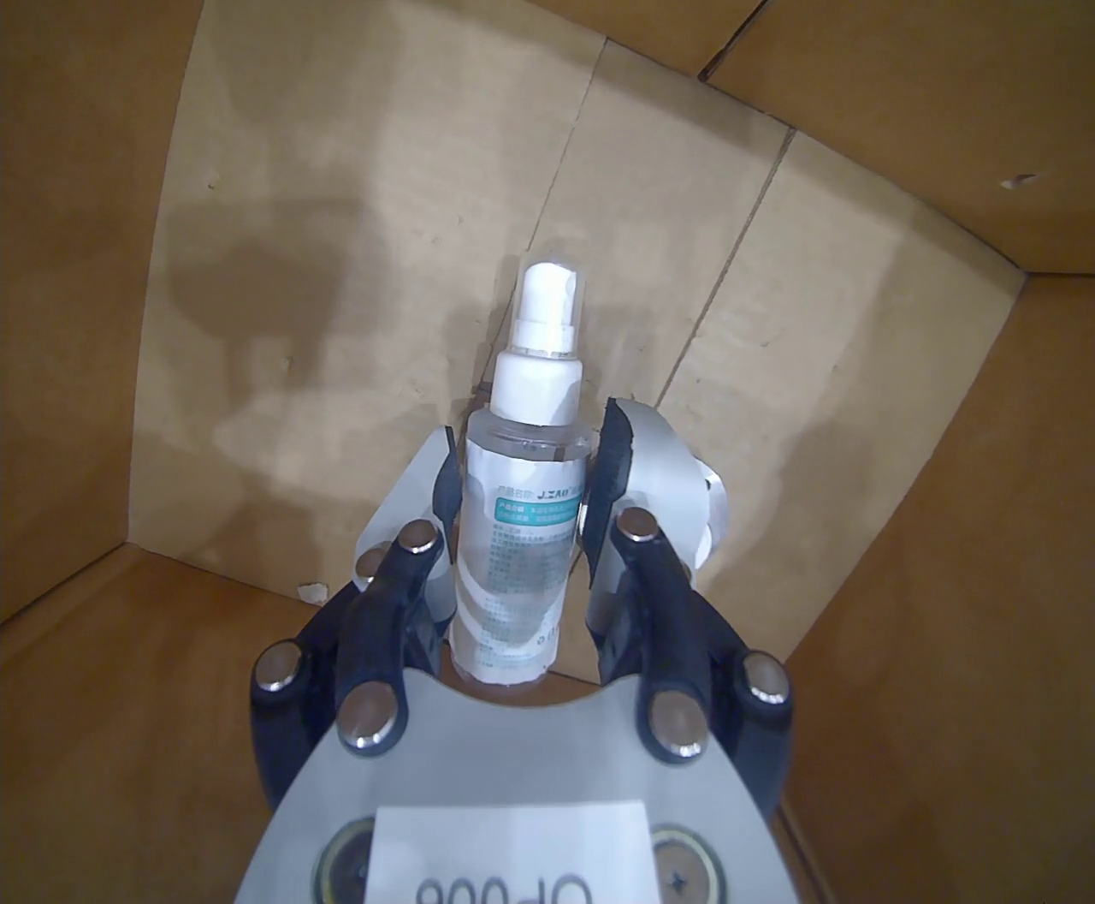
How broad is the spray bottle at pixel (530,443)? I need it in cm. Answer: I'd say 3.3 cm.
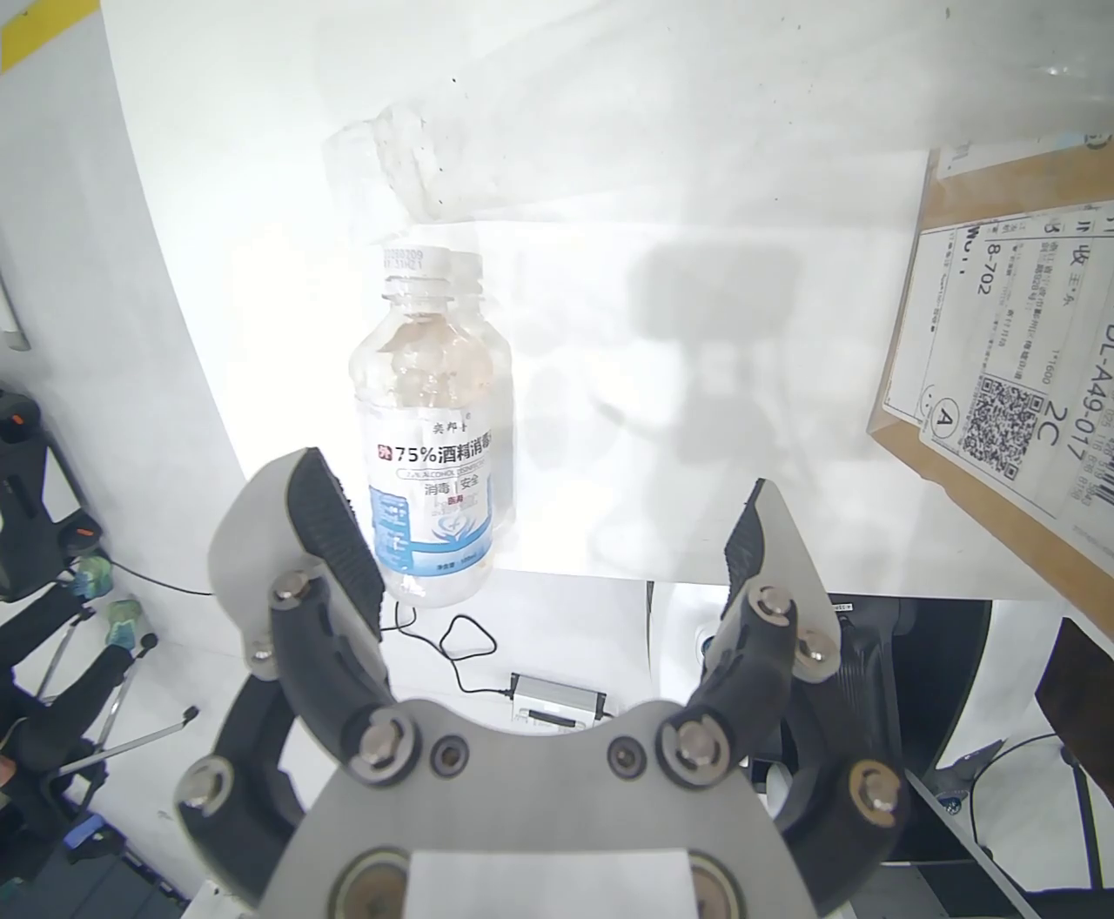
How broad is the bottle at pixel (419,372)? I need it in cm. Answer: I'd say 5.9 cm.
